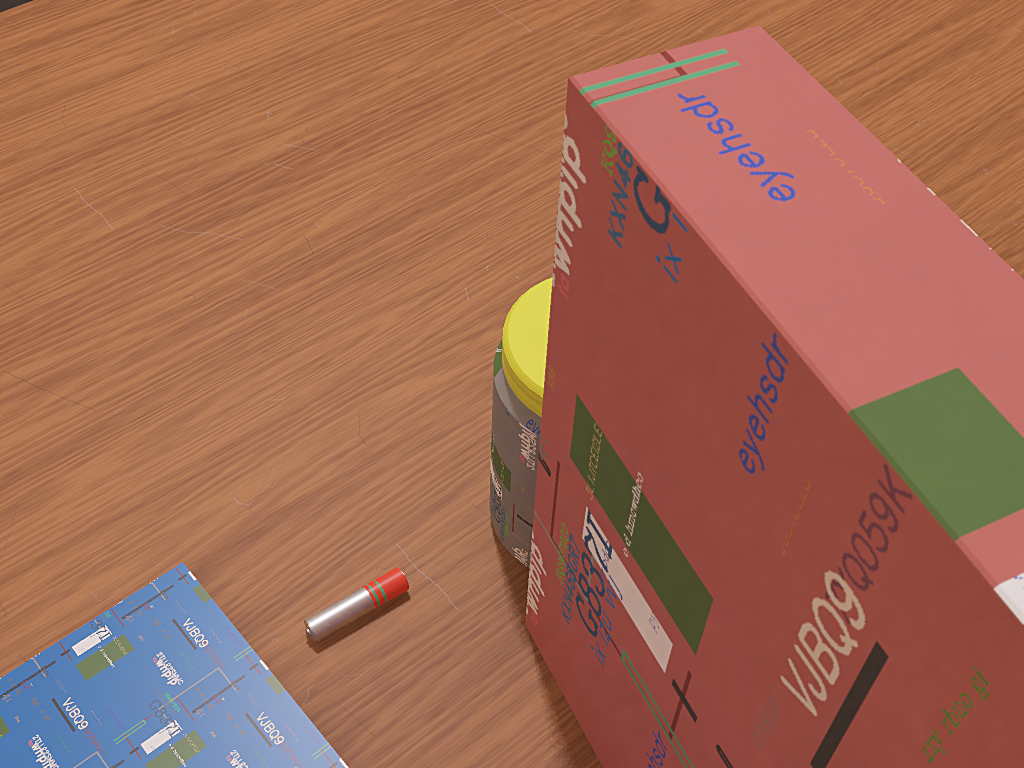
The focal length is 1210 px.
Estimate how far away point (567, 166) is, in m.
0.31
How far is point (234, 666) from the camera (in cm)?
47.3
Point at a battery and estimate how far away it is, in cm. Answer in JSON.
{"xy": [356, 605], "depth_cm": 49.2}
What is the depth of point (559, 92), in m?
0.73
